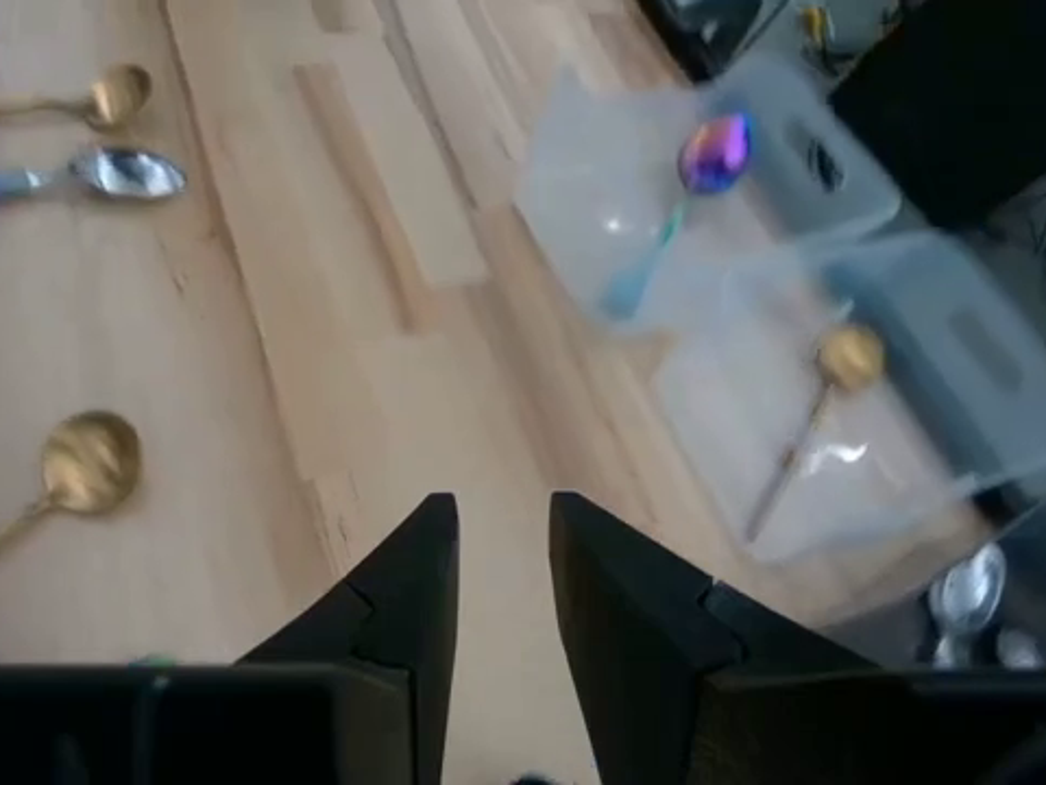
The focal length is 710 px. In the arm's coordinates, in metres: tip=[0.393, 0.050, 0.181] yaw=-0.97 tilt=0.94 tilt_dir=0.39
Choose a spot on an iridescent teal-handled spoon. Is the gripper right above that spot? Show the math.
Iridescent teal-handled spoon: pixel (687, 195)
Going straight down, the gripper lands at: (335, 701)
Gap right in the picture ≈ 0.212 m
Gap up in the picture ≈ 0.326 m
Picture right, in the arm's axes = (cos(yaw), sin(yaw)) = (cos(-0.97), sin(-0.97)) = (0.565, -0.825)
Picture up, in the arm's axes = (-sin(yaw), cos(yaw)) = (0.825, 0.565)
Move = gap right × picture right + gap up × picture up = 0.212 × (0.565, -0.825) + 0.326 × (0.825, 0.565) = (0.389, 0.009) m
New position = tip + move = (0.393, 0.050) + (0.389, 0.009) = (0.782, 0.059) m
Distance to move = √(0.389² + 0.009²) = 0.389 m
Lined up (within 0.02 m)? 0.389 ≥ 0.02, so no
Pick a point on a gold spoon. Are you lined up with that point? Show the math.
Gold spoon: pixel (813, 408)
Going straight down, the gripper lands at: (335, 701)
Gap right in the picture ≈ 0.274 m
Gap up in the picture ≈ 0.173 m
Picture right, in the arm's axes = (cos(yaw), sin(yaw)) = (cos(-0.97), sin(-0.97)) = (0.565, -0.825)
Picture up, in the arm's axes = (-sin(yaw), cos(yaw)) = (0.825, 0.565)
Move = gap right × picture right + gap up × picture up = 0.274 × (0.565, -0.825) + 0.173 × (0.825, 0.565) = (0.298, -0.128) m
New position = tip + move = (0.393, 0.050) + (0.298, -0.128) = (0.691, -0.078) m
Distance to move = √(0.298² + (-0.128)²) = 0.324 m
Lined up (within 0.02 m)? 0.324 ≥ 0.02, so no
